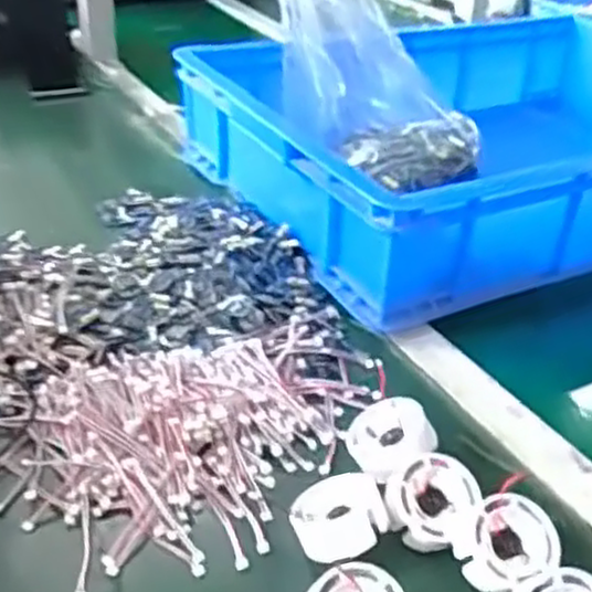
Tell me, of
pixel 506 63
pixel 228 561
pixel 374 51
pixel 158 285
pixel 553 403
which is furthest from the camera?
pixel 506 63

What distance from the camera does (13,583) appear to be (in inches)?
18.72

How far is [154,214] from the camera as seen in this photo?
81.0 cm

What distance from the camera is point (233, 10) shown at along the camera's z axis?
1.662 metres

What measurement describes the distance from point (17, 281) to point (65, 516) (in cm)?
24.7

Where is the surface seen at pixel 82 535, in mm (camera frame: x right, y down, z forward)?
(-133, 150, 494)

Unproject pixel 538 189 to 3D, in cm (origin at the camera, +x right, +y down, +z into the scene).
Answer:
(19.6, -8.5, 65.2)

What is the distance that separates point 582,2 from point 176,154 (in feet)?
2.985

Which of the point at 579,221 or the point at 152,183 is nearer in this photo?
the point at 579,221

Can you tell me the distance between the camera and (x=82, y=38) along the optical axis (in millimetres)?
1332

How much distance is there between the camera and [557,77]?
1.127 metres

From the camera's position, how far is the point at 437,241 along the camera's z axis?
2.053 ft

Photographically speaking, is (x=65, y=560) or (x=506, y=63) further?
(x=506, y=63)

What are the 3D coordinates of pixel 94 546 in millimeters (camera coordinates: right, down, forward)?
(-123, 153, 484)

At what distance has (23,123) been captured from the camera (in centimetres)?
110.3

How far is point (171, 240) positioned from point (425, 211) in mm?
255

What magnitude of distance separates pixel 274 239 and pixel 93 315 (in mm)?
181

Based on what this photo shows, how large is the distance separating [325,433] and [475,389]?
0.125 meters

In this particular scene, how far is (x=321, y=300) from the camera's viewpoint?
0.693 m

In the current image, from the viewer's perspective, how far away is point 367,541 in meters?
0.453

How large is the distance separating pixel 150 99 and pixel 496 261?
0.576 m

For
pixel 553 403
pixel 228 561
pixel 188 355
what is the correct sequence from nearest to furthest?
1. pixel 228 561
2. pixel 188 355
3. pixel 553 403
